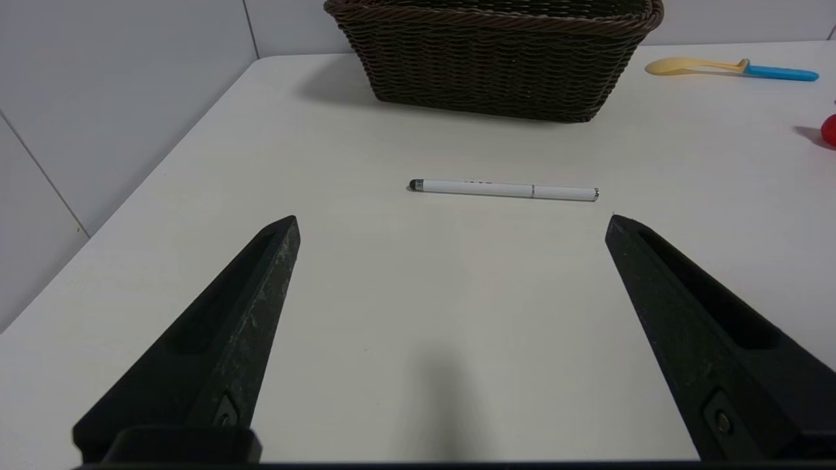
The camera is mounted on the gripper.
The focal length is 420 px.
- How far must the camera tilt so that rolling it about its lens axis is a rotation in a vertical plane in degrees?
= 44
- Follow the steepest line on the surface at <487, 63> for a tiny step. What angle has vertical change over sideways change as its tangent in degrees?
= 77
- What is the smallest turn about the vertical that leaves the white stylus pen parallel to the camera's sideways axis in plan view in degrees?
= 8
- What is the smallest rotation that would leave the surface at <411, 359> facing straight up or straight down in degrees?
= 0
